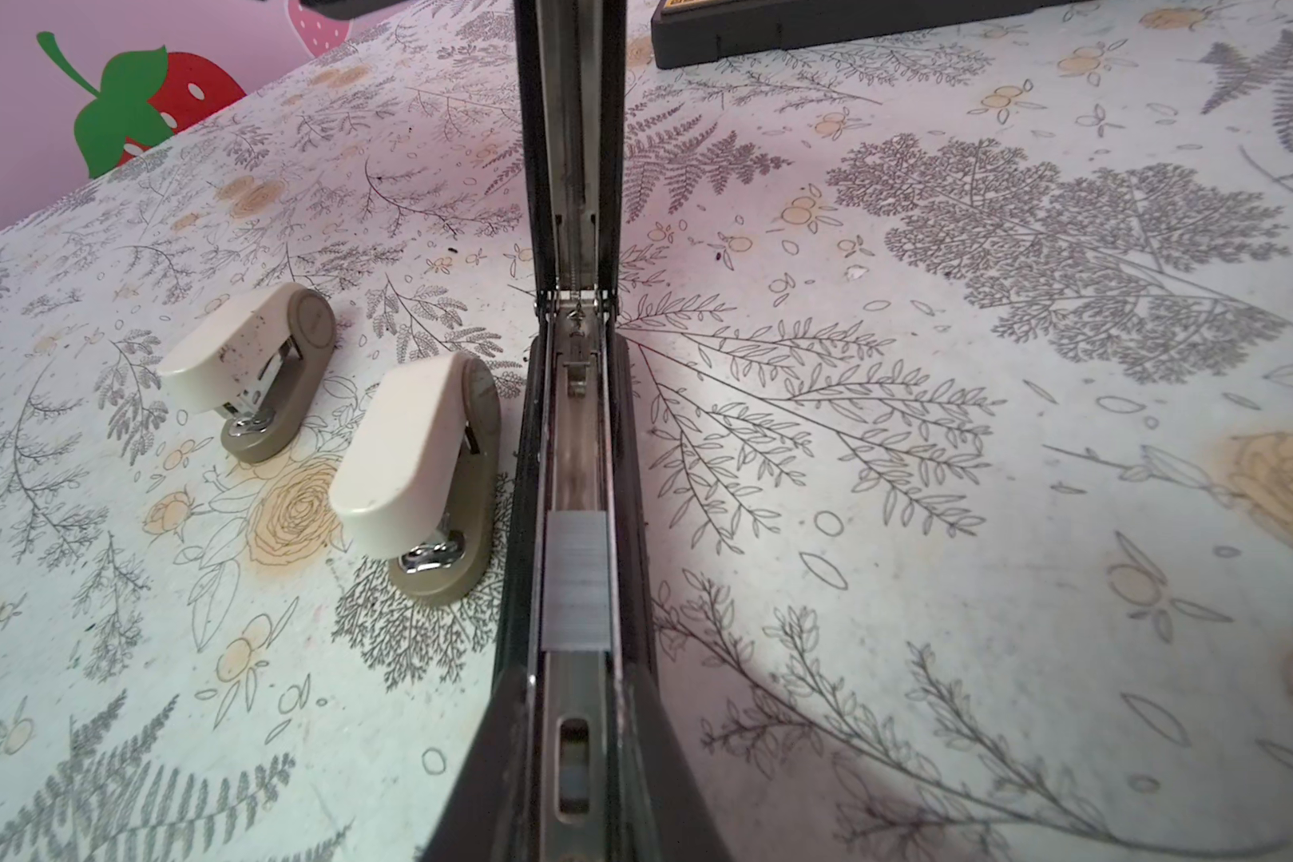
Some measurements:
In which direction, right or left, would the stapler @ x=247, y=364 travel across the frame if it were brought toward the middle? Right
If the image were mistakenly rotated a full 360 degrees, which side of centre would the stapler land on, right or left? Left
